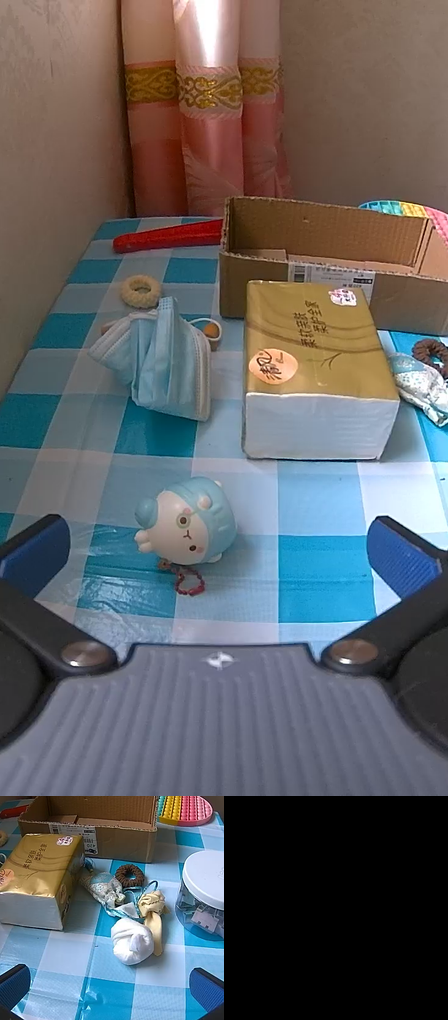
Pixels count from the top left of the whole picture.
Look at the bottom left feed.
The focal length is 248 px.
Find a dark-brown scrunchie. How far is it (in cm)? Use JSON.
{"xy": [129, 876], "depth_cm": 37.6}
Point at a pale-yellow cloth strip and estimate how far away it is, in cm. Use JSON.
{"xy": [154, 912], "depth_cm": 30.0}
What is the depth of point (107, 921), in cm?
31.8
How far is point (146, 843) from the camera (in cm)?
36.9
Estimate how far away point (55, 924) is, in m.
0.30
